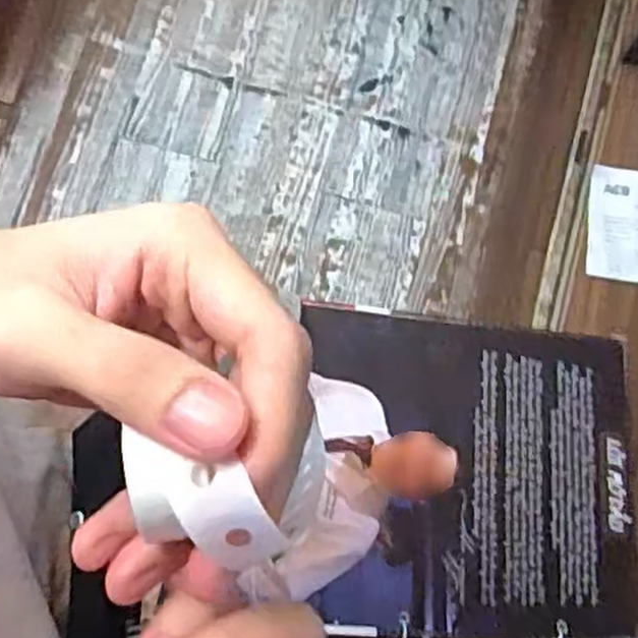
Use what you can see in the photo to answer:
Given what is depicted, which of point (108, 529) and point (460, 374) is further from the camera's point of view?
point (460, 374)

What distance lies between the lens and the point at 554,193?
119.7 centimetres

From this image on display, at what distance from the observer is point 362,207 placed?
1.149 meters

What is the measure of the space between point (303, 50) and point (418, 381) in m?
0.832

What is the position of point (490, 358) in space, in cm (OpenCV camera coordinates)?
(11.1, 2.6, 49.8)

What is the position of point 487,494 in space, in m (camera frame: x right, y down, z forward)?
(0.104, 0.108, 0.473)

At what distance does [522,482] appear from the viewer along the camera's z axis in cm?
48.0

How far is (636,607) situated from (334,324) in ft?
0.840

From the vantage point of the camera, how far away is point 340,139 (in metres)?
1.164

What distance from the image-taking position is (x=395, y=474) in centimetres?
46.5

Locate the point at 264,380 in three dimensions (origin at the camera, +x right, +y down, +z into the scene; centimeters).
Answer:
(-1.2, 1.4, 17.7)

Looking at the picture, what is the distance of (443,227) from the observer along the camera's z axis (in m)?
1.138

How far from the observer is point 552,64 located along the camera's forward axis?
1257mm

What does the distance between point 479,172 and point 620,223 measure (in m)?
0.224

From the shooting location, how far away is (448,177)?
1159mm

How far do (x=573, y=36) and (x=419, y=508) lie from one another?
1.018 metres

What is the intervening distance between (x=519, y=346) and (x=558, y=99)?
85.7 centimetres

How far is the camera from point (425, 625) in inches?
17.39

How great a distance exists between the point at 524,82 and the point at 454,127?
15.6 centimetres

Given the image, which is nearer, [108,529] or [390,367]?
[108,529]
